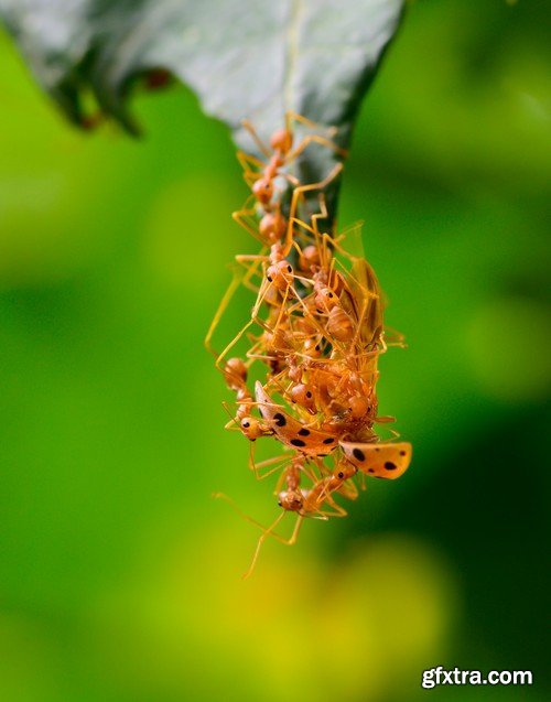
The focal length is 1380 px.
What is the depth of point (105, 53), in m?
0.108
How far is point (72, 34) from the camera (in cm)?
10.9
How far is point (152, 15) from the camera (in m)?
0.109
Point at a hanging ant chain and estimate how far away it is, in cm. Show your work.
Pixel: (305, 342)
Edges: (289, 114), (325, 517)
Apparent span = √((325 - 289)² + (517 - 114)²) = 405 px
Actual span ≈ 3.0 cm
Distance = focal length · actual span / apparent span = 1380 · 3.0 / 405 = 10.2 cm
